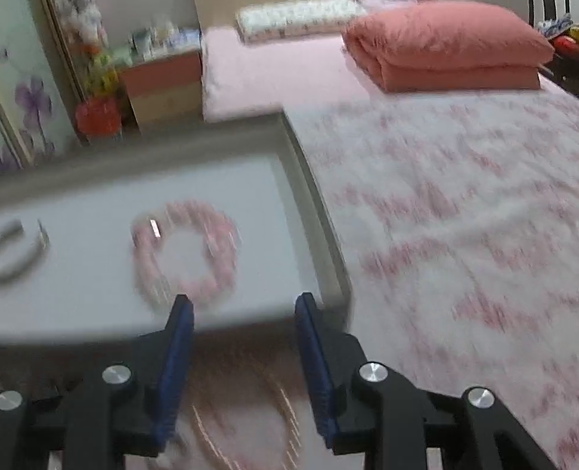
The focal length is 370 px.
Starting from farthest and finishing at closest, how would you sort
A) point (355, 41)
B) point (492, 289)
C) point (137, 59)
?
point (137, 59) → point (355, 41) → point (492, 289)

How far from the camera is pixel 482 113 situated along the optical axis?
355 millimetres

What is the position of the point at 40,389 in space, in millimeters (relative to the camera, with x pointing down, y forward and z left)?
(94, 164, 141)

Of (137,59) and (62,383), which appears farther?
(137,59)

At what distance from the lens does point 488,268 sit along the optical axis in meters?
0.21

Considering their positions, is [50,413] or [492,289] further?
[492,289]

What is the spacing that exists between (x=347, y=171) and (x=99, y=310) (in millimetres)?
213

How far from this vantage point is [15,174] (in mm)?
295

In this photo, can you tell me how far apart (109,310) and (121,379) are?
15.7cm

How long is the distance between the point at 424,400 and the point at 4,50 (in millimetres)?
1926

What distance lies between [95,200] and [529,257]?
1.140 feet

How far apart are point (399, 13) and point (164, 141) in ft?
3.73

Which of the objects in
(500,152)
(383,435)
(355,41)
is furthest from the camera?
(355,41)

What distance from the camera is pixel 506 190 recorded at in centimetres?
25.9

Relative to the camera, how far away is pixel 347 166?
29.7 cm

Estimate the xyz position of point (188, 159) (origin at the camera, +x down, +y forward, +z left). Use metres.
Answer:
(-0.067, 0.312, 0.089)

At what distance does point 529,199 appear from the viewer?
0.25 m

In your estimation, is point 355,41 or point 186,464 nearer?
point 186,464

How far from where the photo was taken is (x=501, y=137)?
0.32 meters

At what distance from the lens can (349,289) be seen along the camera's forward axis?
167 mm

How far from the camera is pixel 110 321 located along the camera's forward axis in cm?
20.0

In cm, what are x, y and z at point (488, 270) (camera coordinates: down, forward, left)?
(2.4, 20.7, -12.6)

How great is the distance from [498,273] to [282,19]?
172.9cm
